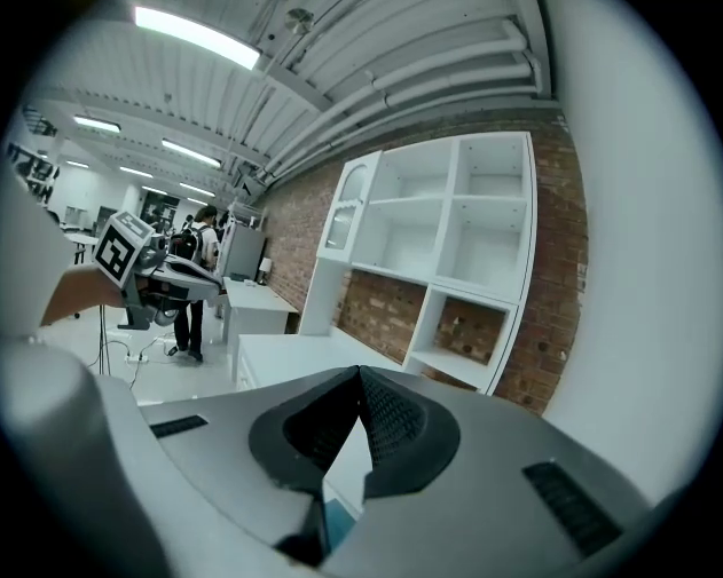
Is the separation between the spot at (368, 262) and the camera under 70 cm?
No.
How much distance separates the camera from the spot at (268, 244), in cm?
Around 250.7 cm.
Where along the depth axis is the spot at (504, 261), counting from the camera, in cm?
Around 60.2 cm.
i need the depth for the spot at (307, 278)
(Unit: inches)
Around 64.3 in.
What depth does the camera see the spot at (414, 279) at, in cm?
Around 67.7 cm.
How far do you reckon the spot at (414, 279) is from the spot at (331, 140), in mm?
Around 1826 mm.
